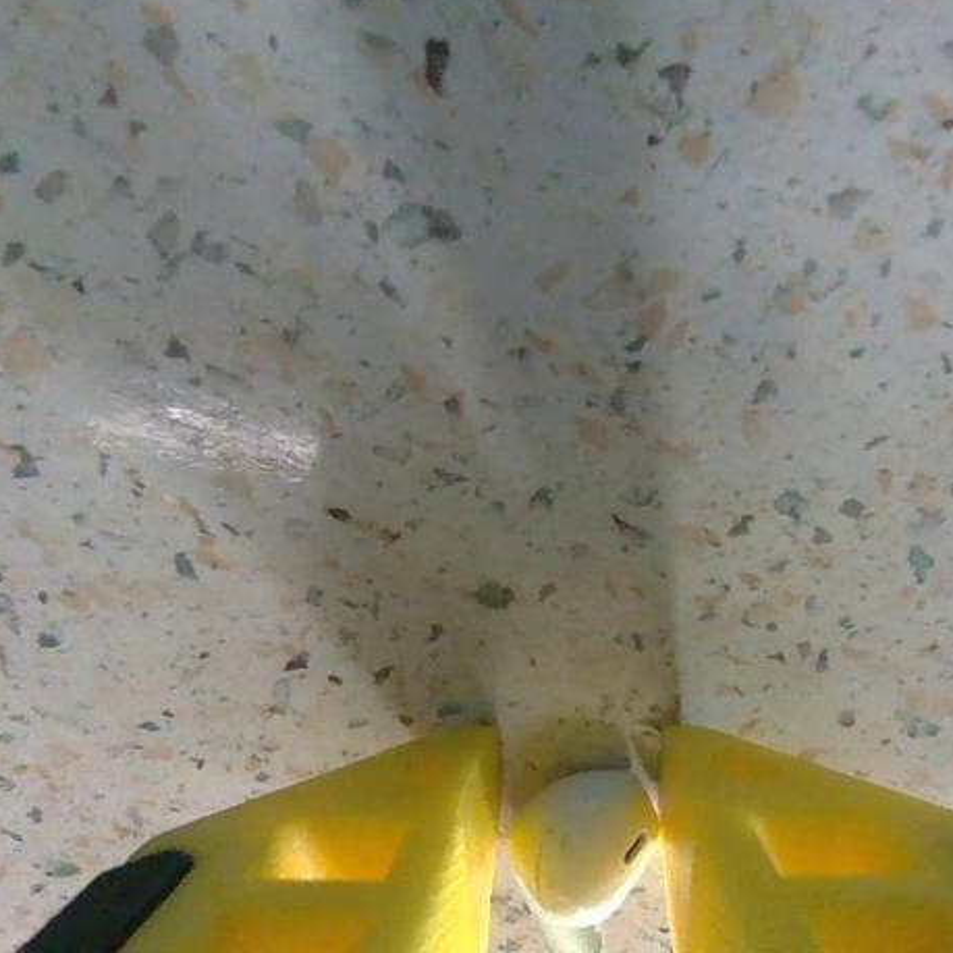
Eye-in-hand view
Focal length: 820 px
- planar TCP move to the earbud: 0.1 cm right and 0.3 cm down
